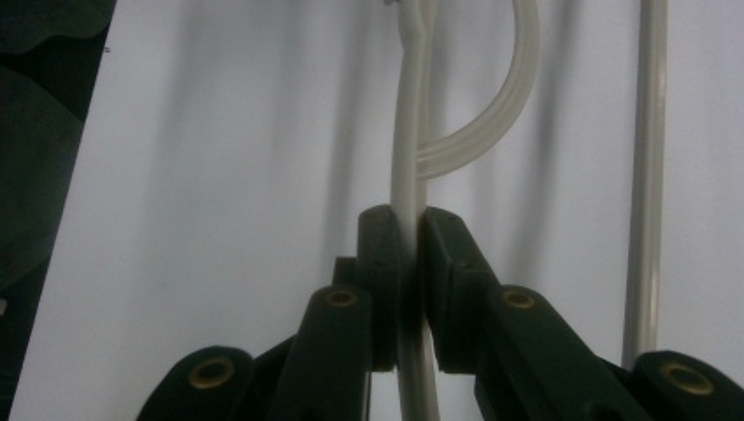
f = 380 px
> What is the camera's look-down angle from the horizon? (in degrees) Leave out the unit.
79
